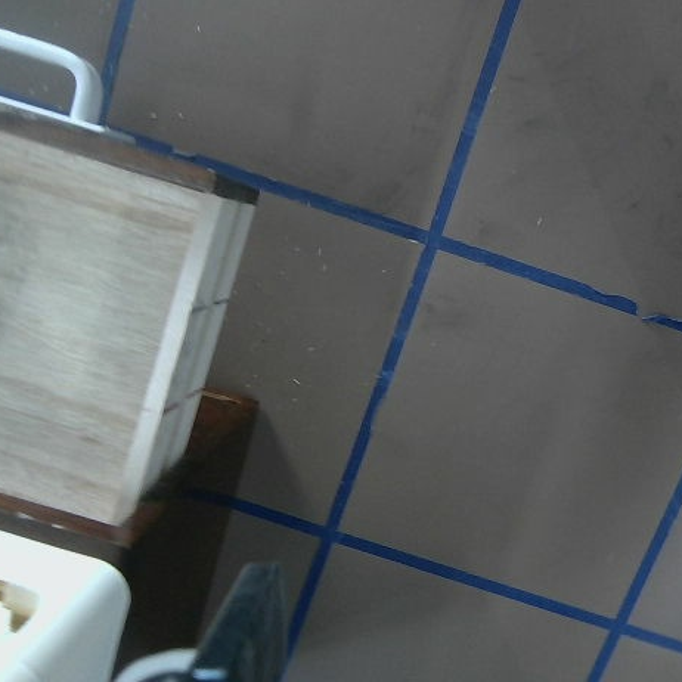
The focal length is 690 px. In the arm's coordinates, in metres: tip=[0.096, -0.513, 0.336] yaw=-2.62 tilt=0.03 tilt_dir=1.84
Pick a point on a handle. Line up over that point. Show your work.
Handle: at (86, 99)
Spot straight below the gripper: (456, 348)
Offset right in the picture ~ -0.176 m
Offset up in the picture ~ 0.148 m
Picture right, in the arm's axes = (cos(yaw), sin(yaw)) = (cos(-2.62), sin(-2.62)) = (-0.867, -0.498)
Picture up, in the arm's axes = (-sin(yaw), cos(yaw)) = (0.498, -0.867)
Move = offset right * picture right + offset up * picture up = -0.176 * (-0.867, -0.498) + 0.148 * (0.498, -0.867) = (0.226, -0.041) m
Target = tip + move = (0.096, -0.513) + (0.226, -0.041) = (0.322, -0.554) m
Distance to move = sqrt(0.226**2 + (-0.041)**2) = 0.230 m
Lined up already (within 0.02 m)? 0.230 >= 0.02, so no
